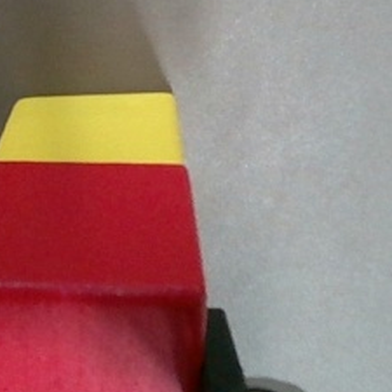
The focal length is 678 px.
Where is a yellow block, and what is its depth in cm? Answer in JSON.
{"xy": [88, 131], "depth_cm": 17.6}
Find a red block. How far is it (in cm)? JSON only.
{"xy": [67, 349], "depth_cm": 12.3}
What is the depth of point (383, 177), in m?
0.212
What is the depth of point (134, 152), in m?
0.163
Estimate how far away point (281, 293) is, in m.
0.231
